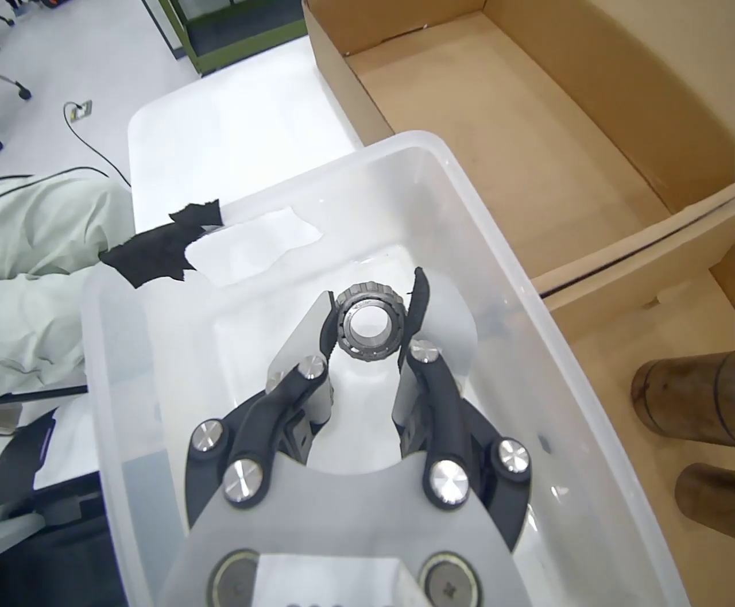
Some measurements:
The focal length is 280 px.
Which sits closer to the camera, the spot at pixel [574, 249] or the spot at pixel [467, 116], in this frame?
=> The spot at pixel [574, 249]
Estimate the camera's range to the spot at pixel [168, 334]. A rough figure will do.
=> 0.18 meters
Tell me how far into the scene the spot at pixel [192, 96] sits, measured from the camera. A rough figure will do.
=> 0.30 meters
What is the depth value of the spot at pixel [109, 255]? A rough figure will do.
=> 0.13 meters
How far is the spot at pixel [142, 100] from where the picture was taken? A rough figure will do.
=> 1.21 meters
